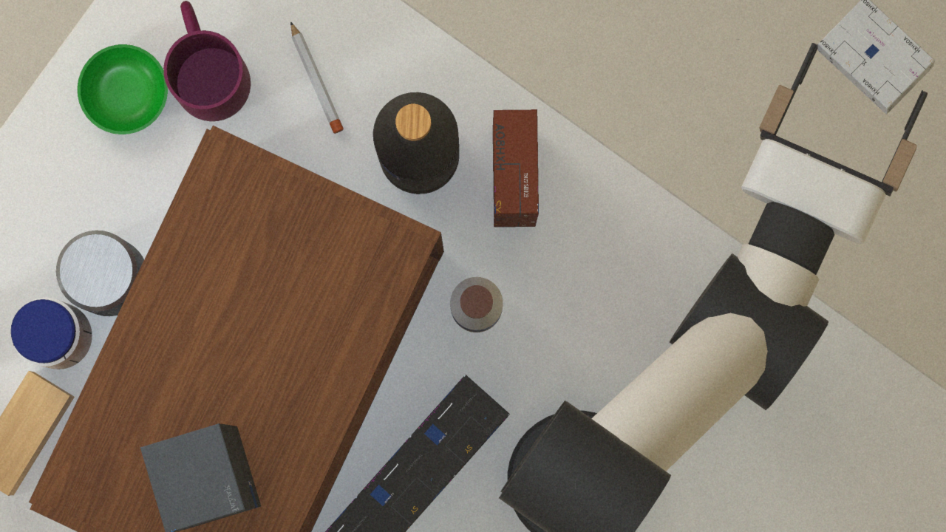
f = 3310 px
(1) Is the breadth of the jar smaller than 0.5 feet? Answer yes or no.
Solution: Yes.
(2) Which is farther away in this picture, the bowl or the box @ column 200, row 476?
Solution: Of the bowl and the box @ column 200, row 476, the more remote from the camera is the bowl.
